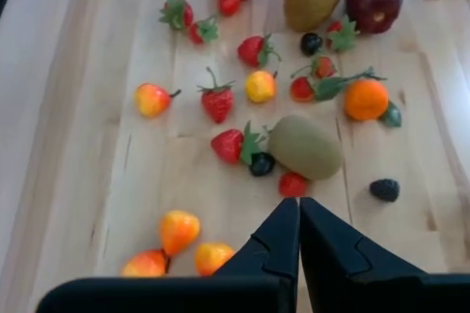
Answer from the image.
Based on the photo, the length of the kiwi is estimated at 0.069 meters.
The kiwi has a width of 0.046 meters.
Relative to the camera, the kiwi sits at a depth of 0.278 meters.
